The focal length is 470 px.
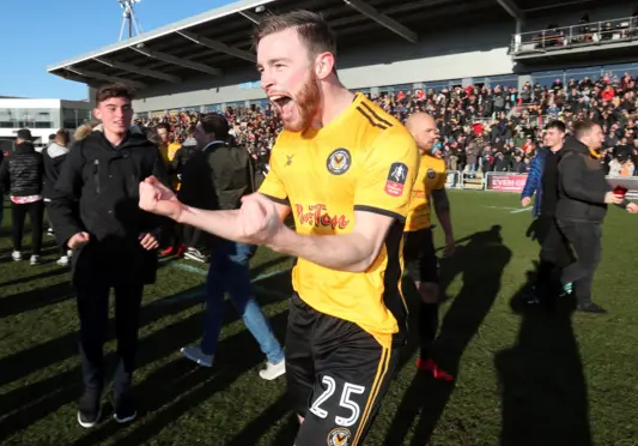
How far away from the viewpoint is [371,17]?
2846cm

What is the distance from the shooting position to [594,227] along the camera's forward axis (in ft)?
17.6

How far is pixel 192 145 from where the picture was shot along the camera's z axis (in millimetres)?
7643

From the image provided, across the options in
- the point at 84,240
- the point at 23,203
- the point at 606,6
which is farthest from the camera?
the point at 606,6

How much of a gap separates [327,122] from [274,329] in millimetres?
3414

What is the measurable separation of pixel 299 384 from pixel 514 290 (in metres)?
5.02

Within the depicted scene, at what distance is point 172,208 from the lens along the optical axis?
124 cm

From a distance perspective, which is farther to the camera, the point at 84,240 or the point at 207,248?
the point at 207,248

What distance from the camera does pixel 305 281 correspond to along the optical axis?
2031 mm

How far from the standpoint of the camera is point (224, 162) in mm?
4491

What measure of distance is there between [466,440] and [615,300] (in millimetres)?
3965

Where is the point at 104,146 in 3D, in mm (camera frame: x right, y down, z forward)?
(-1392, -494, 2960)

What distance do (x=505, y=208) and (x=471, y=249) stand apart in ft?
24.0

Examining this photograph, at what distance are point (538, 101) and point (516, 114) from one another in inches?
55.3

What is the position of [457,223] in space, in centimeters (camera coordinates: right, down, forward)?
(350, 1, 1191)

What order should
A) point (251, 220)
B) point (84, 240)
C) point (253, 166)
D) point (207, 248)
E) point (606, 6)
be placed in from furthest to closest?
point (606, 6) → point (207, 248) → point (253, 166) → point (84, 240) → point (251, 220)

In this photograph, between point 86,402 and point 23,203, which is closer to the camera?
point 86,402

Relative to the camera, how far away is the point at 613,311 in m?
5.52

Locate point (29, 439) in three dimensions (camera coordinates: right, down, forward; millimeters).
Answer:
(-1832, 1365, 2907)

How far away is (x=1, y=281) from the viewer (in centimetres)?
636

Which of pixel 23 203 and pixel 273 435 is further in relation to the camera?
pixel 23 203

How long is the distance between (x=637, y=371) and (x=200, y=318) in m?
4.10

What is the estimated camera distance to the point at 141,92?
5105cm
